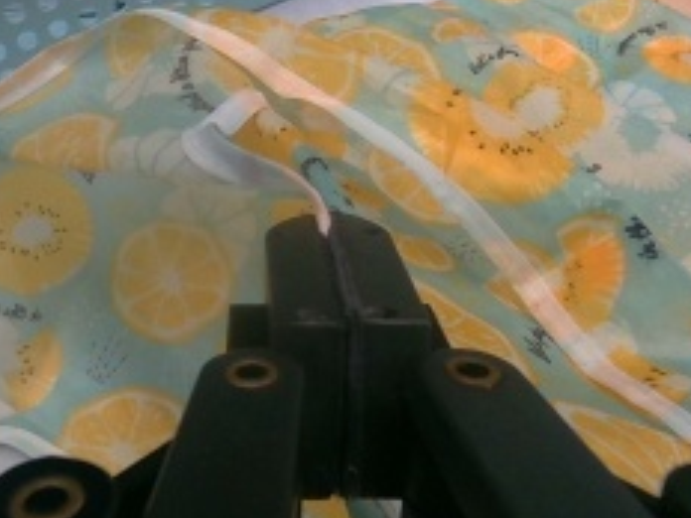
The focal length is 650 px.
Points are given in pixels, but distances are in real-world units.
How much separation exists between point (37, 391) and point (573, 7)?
0.309 meters

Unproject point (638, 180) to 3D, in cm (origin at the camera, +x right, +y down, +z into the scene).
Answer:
(10.5, -2.9, 24.8)

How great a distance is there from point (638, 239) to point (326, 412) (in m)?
0.194

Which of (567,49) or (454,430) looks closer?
(454,430)

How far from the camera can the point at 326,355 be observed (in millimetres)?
82

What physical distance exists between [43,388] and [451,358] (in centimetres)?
19.4

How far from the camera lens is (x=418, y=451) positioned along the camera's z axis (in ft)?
0.257

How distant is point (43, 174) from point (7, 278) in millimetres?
44

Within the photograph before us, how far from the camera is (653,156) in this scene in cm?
24.9

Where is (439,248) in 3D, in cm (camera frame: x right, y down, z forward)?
(3.1, -0.4, 22.5)

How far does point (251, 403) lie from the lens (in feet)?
0.220

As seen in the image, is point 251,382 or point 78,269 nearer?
point 251,382

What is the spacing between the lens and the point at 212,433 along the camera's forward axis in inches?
2.44

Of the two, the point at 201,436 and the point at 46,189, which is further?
the point at 46,189

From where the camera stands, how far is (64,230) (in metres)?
0.222

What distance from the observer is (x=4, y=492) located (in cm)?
5.4

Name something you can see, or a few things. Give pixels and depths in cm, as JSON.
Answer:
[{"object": "lemon-print fabric bag", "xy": [528, 129], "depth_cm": 25.9}]

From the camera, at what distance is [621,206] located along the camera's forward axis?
0.247 meters
